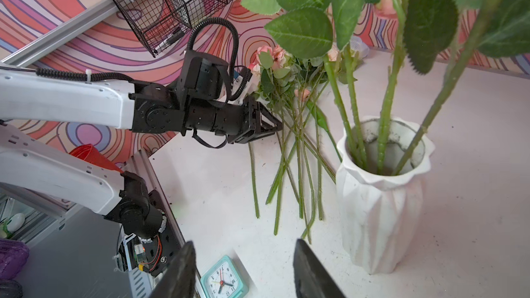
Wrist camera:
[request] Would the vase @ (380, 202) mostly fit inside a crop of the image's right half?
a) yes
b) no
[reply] a)
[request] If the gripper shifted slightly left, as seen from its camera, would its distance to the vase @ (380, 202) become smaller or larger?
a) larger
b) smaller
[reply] a)
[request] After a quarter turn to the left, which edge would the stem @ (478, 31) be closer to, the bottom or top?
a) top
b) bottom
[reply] a)
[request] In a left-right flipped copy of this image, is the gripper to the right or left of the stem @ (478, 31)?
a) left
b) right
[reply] b)
